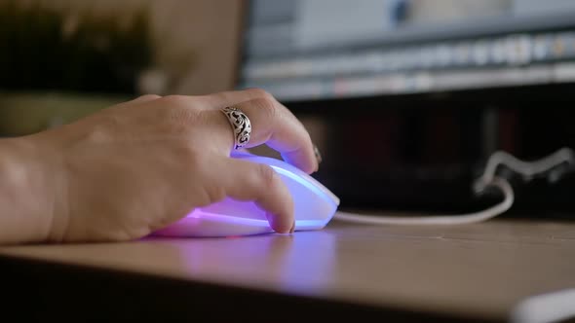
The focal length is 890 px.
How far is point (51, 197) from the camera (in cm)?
44.3
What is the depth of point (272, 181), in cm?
48.2
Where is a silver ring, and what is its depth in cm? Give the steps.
Pixel: (239, 125)
Opposite edges: (232, 107), (245, 145)
Size in the image = sqrt((245 - 232)**2 + (145 - 107)**2) = 40 px
Physical size ~ 2.2 cm
Depth = focal length * physical size / size in the image = 890 * 2.2 / 40 = 49.0 cm
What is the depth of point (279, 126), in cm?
52.5
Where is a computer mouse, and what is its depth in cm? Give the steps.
Pixel: (254, 217)
Opposite edges: (155, 233), (330, 192)
Size in the image = sqrt((330 - 155)**2 + (233 - 192)**2) = 180 px
Physical size ~ 10.1 cm
Depth = focal length * physical size / size in the image = 890 * 10.1 / 180 = 49.9 cm
